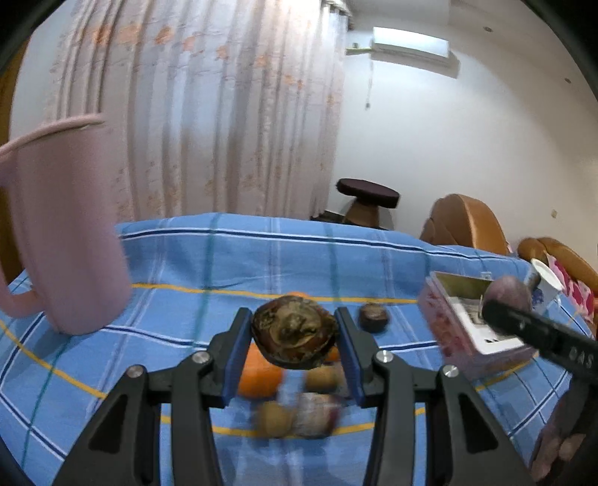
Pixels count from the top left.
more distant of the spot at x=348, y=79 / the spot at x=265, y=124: The spot at x=348, y=79
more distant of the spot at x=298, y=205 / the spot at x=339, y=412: The spot at x=298, y=205
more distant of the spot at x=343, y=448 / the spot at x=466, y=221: The spot at x=466, y=221
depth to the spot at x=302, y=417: 12.2 cm
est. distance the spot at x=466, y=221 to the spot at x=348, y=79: 193.1 cm
